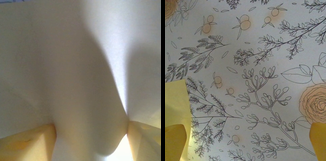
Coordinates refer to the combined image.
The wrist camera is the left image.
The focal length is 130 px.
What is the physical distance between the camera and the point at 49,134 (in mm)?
86

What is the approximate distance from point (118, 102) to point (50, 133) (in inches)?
1.97

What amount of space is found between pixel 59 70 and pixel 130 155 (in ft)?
0.276

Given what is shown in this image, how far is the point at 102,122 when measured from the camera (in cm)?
9.1

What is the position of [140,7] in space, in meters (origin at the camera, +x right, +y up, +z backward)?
(0.033, 0.040, -0.068)

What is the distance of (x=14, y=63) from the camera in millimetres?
82

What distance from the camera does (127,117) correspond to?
89 millimetres

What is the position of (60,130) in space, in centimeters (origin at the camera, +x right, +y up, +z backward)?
(-1.4, -3.6, -9.4)

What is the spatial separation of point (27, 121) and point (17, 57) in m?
0.044

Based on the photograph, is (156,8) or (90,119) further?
(90,119)

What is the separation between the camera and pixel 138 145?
74 millimetres

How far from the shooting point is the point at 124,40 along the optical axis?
0.074m

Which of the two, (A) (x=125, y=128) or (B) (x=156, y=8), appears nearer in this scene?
(B) (x=156, y=8)

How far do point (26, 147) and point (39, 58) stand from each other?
0.048 metres

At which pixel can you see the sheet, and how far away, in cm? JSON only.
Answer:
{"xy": [80, 60], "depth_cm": 7.9}

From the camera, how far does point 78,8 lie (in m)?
0.070

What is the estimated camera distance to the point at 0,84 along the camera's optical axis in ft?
0.283
